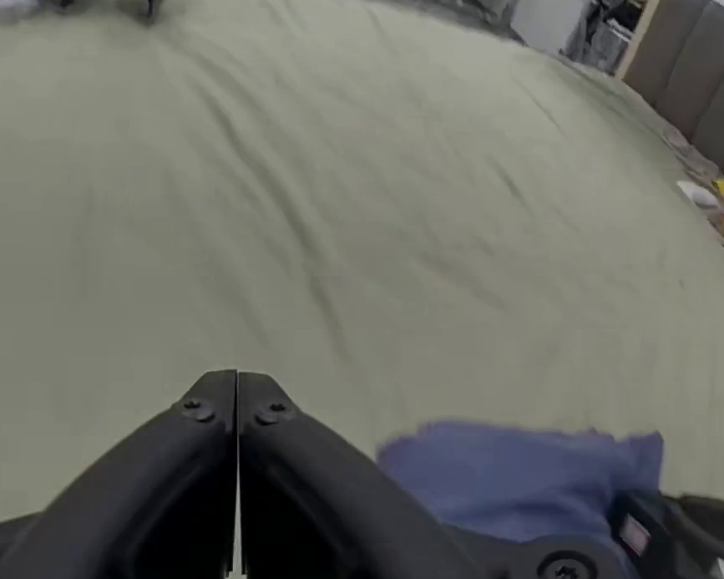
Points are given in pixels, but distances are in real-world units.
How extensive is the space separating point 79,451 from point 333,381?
0.14 m

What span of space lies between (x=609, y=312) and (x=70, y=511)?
447 millimetres

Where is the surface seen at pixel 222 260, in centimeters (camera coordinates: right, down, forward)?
(-8.7, -1.7, 28.8)

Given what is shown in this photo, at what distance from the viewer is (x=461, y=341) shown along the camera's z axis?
0.32m

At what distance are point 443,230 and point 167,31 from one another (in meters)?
0.41

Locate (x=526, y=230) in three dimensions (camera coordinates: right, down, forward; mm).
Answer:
(162, -50, 451)

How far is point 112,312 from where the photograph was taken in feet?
0.75

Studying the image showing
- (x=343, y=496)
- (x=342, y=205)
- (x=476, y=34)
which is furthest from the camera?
(x=476, y=34)

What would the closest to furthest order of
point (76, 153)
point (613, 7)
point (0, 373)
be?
point (0, 373), point (76, 153), point (613, 7)

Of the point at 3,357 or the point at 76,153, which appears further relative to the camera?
the point at 76,153

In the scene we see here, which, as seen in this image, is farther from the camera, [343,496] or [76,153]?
[76,153]

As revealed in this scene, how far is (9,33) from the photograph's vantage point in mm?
354

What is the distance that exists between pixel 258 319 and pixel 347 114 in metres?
0.29

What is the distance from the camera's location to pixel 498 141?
0.57 metres

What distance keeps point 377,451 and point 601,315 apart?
266 millimetres

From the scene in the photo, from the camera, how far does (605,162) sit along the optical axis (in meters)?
0.67

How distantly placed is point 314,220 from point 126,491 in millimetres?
293

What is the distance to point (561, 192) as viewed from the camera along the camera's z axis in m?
0.54

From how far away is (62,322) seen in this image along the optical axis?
21.1 cm

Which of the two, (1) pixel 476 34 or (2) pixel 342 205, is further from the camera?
(1) pixel 476 34

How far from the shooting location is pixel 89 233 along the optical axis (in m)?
0.25

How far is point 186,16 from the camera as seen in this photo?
20.92 inches

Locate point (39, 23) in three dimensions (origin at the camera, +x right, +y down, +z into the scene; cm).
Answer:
(-36.5, -29.6, 39.1)
